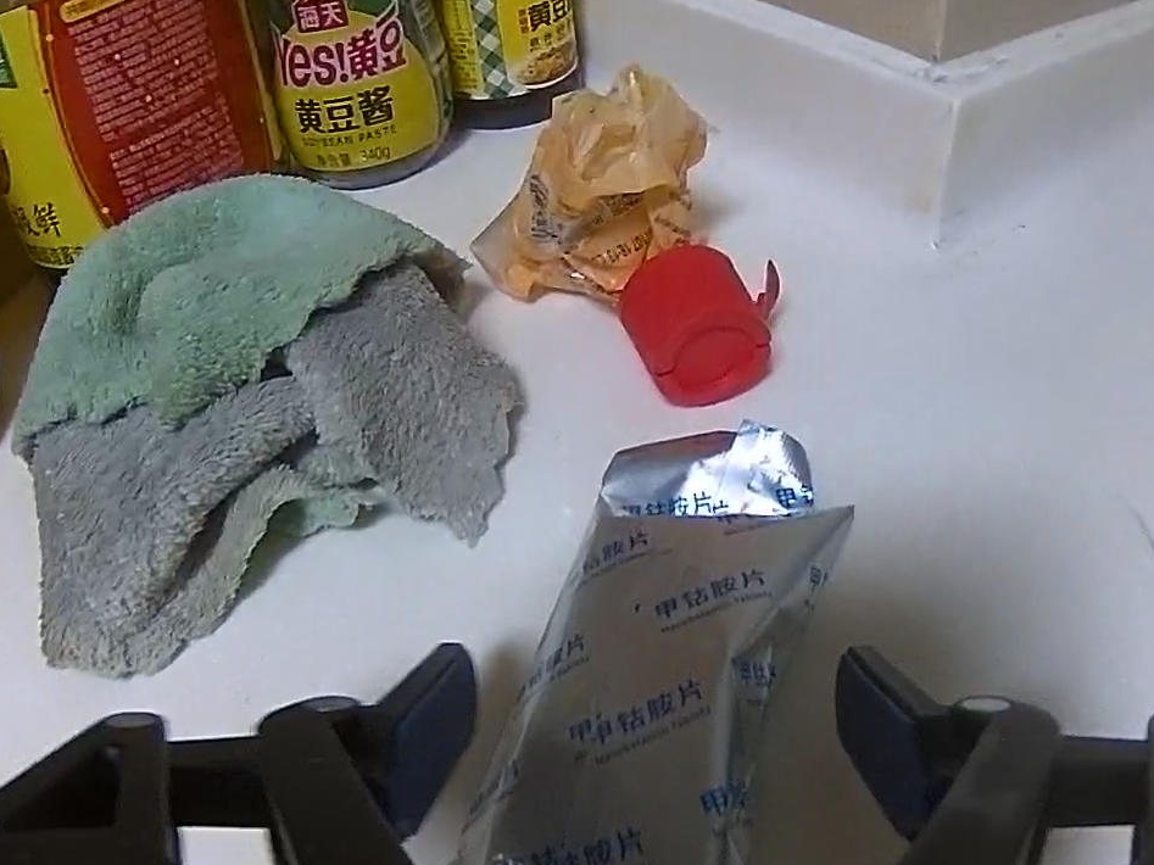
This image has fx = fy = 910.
Left/right direction to push the silver foil pouch to the green-grey cloth at (255, 402): left.
If the robot picked up the green-grey cloth at (255, 402), it would carry it to the red cap at (700, 329) by moving it to the right in the frame.
The crumpled orange wrapper at (608, 195) reaches the silver foil pouch at (645, 597) after moving, by the camera's directions, 0.010 metres right, 0.092 metres down and 0.047 metres back.
The vertical direction in the picture that takes the green-grey cloth at (255, 402) to the silver foil pouch is down.
The way the red cap at (700, 329) must go, vertically in the frame, to land at the silver foil pouch is down.
